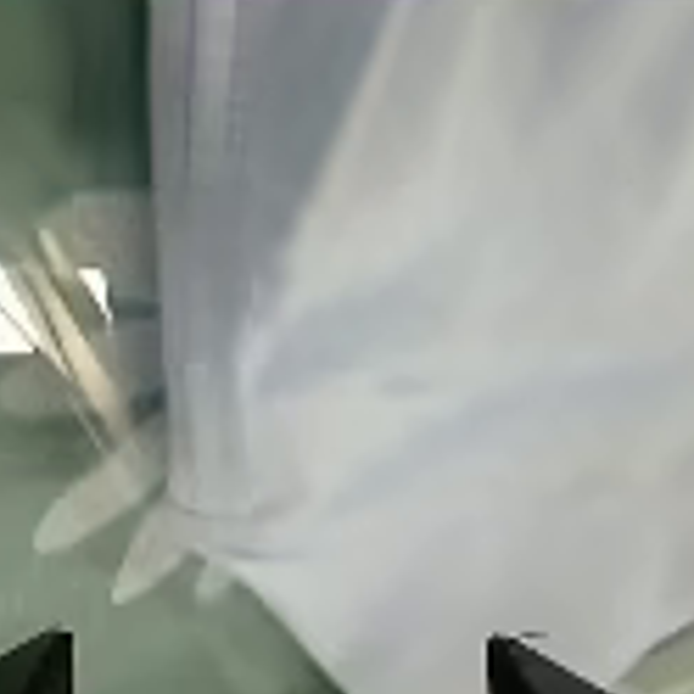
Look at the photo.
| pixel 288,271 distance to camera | 20 centimeters. |
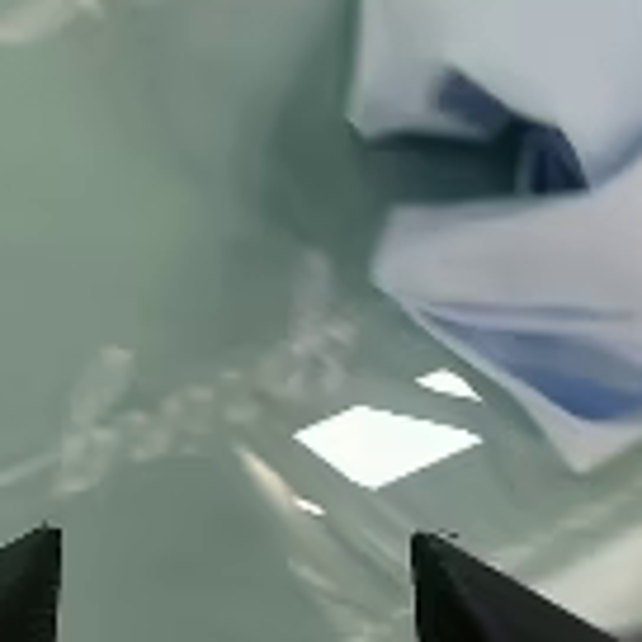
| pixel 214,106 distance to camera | 31 centimeters. |
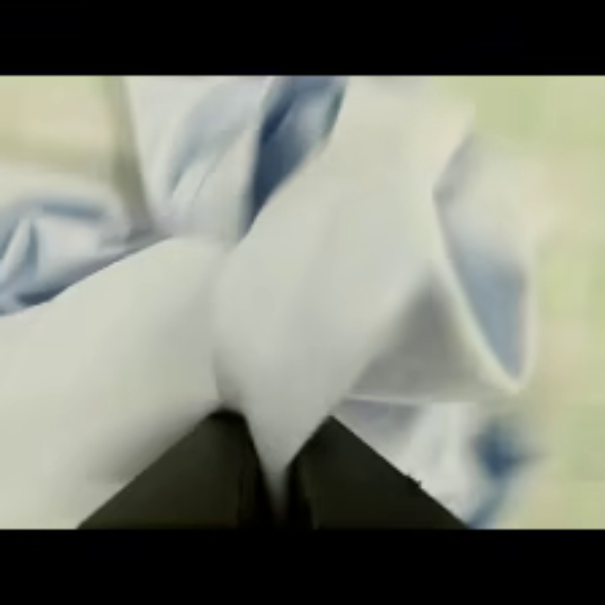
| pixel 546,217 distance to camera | 31 centimeters. |
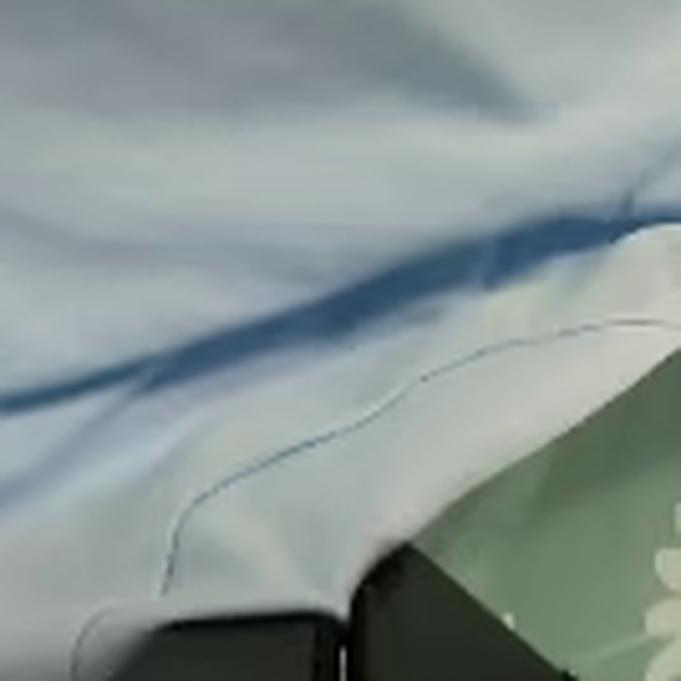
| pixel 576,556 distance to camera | 42 centimeters. |
